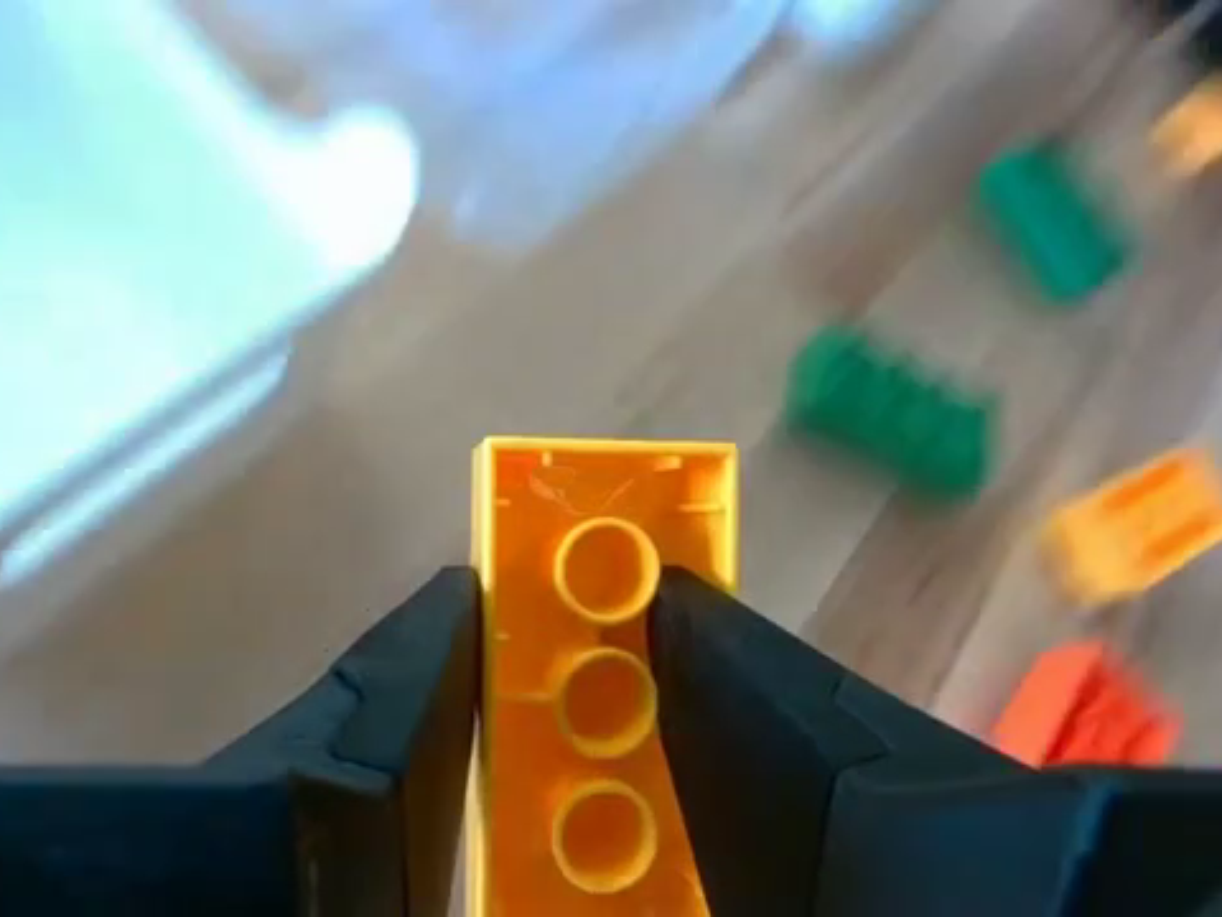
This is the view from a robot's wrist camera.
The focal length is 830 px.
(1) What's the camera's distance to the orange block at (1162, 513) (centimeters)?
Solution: About 26.8 cm from the camera.
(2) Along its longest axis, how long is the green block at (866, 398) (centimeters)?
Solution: Roughly 6.8 cm.
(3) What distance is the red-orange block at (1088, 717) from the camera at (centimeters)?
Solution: That's 22.6 cm.
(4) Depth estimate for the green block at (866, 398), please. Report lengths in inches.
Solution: 9.9 in or so.
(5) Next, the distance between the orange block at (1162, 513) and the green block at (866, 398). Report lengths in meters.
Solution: Approximately 0.112 m.
